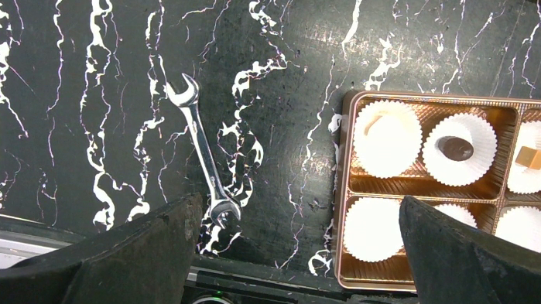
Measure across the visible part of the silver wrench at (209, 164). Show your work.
Real size ≈ 14.1 cm
Endpoints: (183, 91), (226, 212)
Apparent size = √((226 − 183)² + (212 − 91)²) = 128 px
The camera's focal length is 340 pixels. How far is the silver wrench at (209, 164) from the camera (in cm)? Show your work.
Distance = focal length × real size / apparent size = 340 × 14.1 / 128 = 37.5 cm
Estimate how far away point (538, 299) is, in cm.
6.2
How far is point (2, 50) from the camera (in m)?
0.335
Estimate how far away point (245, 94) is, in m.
0.350
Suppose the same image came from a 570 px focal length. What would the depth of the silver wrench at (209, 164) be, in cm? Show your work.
Distance = focal length × real size / apparent size = 570 × 14.1 / 128 = 62.8 cm
